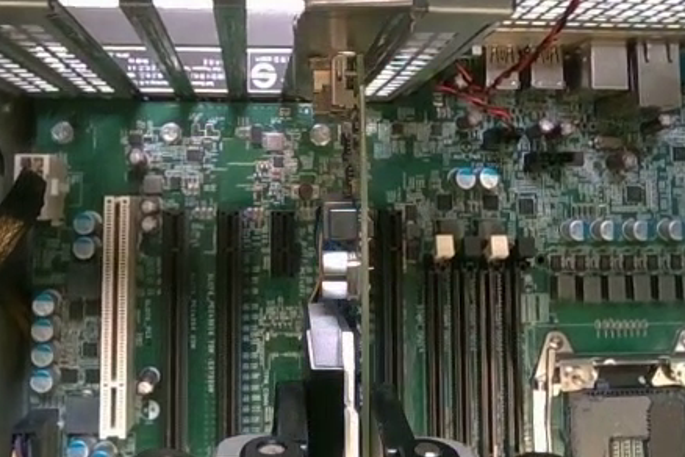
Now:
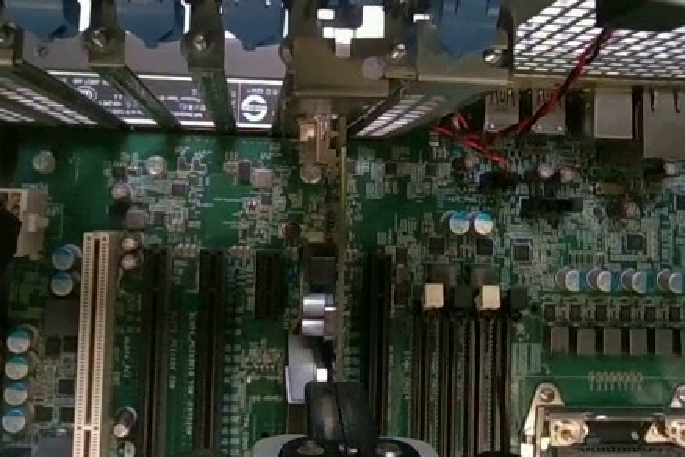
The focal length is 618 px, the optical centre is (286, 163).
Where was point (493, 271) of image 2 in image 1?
[500, 225]
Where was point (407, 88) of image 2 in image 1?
[417, 23]
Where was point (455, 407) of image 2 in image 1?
[468, 357]
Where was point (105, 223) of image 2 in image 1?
[124, 188]
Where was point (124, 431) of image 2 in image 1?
[148, 388]
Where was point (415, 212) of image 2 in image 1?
[422, 170]
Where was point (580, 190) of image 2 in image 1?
[580, 144]
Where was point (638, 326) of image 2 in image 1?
[642, 273]
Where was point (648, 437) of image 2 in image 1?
[655, 380]
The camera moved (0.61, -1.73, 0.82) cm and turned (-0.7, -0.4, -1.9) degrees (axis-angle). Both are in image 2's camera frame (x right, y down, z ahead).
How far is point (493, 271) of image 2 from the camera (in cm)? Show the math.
In image 1: (500, 225)
Lens distortion: small
Without the rotation = (500, 225) rotated by (0.7, 0.4, 1.9) degrees = (503, 225)
Parallax in y = 225 - 271 = -46 px
Pixels from centre = 225 - 163 = 62 px
Depth = (focal length * move down - pixels from centre * move ahead) / parallax = (618 * (-1.73) - 62 * 0.82) / (-46) = (-1069.14 - 50.84) / (-46) = -1119.98 / (-46) = 24.3 cm
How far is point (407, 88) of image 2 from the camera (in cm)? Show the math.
In image 1: (417, 23)
Lens distortion: small
Without the rotation = (417, 23) rotated by (0.7, 0.4, 1.9) degrees = (427, 19)
Parallax in y = 19 - 88 = -69 px
Pixels from centre = 19 - 163 = -144 px
Depth = (focal length * move down - pixels from centre * move ahead) / parallax = (618 * (-1.73) - (-144) * 0.82) / (-69) = (-1069.14 - (-118.08)) / (-69) = -951.06 / (-69) = 13.8 cm
